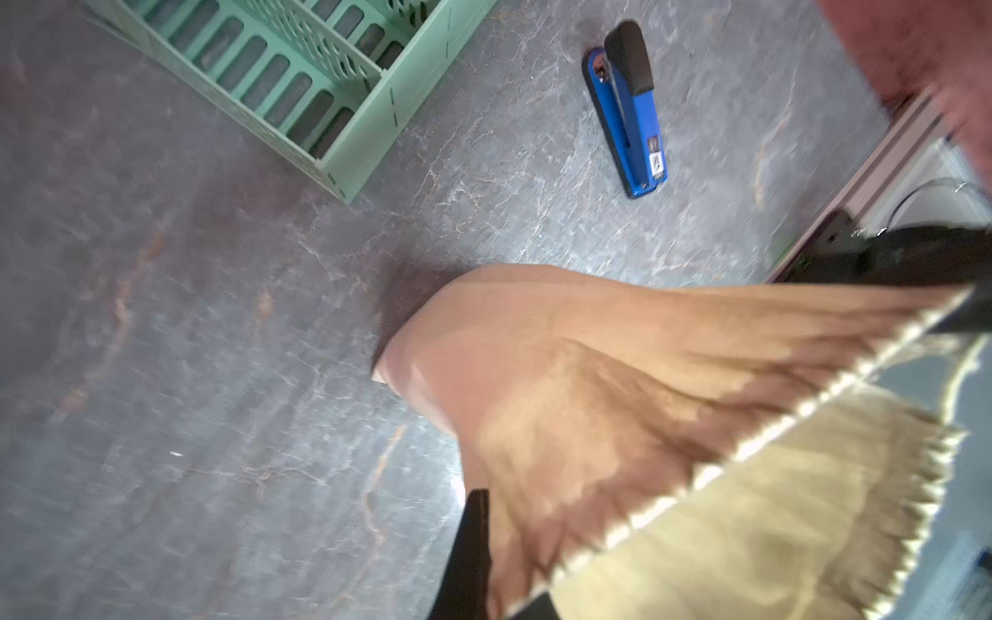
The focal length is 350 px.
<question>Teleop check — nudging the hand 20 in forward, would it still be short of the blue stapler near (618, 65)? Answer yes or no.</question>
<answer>No.</answer>
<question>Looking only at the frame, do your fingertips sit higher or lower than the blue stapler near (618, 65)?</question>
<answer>Lower.</answer>
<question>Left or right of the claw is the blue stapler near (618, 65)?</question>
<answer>Right.</answer>
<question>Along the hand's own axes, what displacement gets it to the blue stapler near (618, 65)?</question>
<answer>4.9 in right, then 5.2 in up, then 13.7 in forward.</answer>
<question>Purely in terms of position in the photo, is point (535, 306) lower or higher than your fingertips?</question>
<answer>Higher.</answer>
